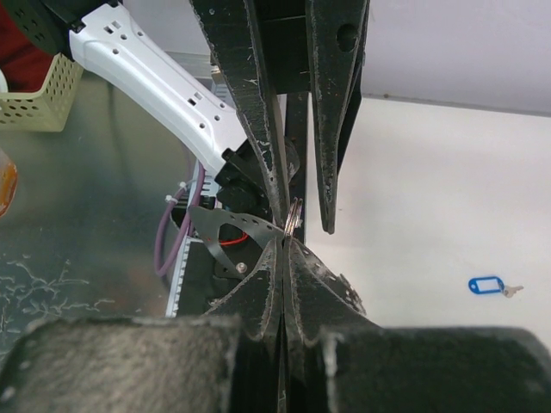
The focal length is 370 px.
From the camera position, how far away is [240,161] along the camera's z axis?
1.253 feet

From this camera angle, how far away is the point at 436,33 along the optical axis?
59.6 centimetres

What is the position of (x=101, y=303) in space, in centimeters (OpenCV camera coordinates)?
(-20.6, 11.5, 44.4)

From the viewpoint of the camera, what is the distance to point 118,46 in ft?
1.19

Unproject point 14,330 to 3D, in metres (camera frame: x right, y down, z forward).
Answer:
(-0.295, 0.141, 0.423)

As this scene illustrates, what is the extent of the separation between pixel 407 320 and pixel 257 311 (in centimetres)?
43.5

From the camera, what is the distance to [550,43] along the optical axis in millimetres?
594

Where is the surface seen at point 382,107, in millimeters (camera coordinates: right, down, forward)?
(187, -173, 640)

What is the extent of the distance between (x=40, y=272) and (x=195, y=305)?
0.638 ft

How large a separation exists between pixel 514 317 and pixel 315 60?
49.0 cm

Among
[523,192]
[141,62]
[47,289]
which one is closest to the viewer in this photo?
[141,62]

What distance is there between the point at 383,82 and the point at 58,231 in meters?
0.59

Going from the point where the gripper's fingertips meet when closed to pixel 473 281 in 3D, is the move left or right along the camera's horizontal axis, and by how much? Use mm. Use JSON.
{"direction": "right", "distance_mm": 263}

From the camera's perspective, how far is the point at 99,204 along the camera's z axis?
0.51m

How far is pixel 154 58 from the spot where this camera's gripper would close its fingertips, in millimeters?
308

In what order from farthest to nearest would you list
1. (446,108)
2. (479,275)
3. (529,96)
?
(529,96)
(446,108)
(479,275)

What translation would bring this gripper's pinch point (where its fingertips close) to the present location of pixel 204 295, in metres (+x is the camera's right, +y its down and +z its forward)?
(-0.089, 0.092, 0.305)

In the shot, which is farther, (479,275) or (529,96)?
(529,96)

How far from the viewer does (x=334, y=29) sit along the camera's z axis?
0.414 feet

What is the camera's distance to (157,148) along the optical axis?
0.56 metres

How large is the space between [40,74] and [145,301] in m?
0.40

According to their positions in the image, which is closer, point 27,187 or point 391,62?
point 27,187

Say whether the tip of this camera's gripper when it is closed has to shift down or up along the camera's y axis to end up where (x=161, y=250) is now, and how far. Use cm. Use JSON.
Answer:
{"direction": "down", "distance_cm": 4.0}

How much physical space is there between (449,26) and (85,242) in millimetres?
630

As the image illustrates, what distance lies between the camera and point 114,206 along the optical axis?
1.666 ft

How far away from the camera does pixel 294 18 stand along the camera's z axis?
5.76 inches

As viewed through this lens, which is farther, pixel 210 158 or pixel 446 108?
pixel 446 108
